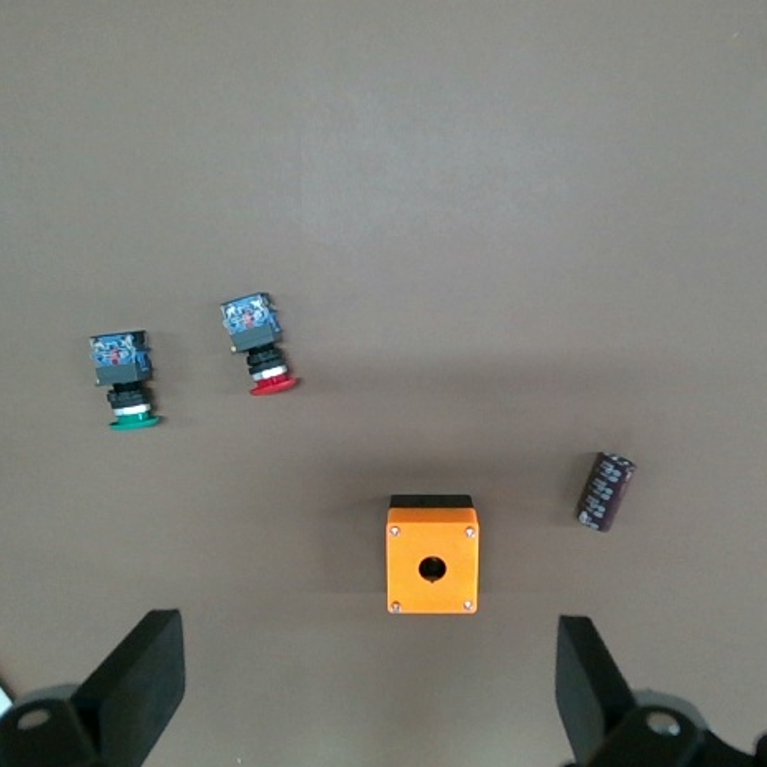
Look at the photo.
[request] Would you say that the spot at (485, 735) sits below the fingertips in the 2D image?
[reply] yes
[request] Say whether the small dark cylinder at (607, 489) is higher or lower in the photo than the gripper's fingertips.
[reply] higher
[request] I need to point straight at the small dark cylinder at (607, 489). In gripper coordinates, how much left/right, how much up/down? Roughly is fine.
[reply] right 17 cm, then down 6 cm
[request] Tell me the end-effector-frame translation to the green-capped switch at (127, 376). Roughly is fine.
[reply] left 22 cm, then up 4 cm, then forward 35 cm
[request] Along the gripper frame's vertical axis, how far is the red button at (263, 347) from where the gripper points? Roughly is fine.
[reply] up 6 cm
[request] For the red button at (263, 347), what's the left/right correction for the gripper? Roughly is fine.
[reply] left 11 cm
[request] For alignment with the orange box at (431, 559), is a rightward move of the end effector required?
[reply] yes
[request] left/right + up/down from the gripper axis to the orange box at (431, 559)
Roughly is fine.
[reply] right 2 cm, then down 11 cm
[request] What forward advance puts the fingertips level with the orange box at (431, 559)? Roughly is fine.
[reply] 35 cm
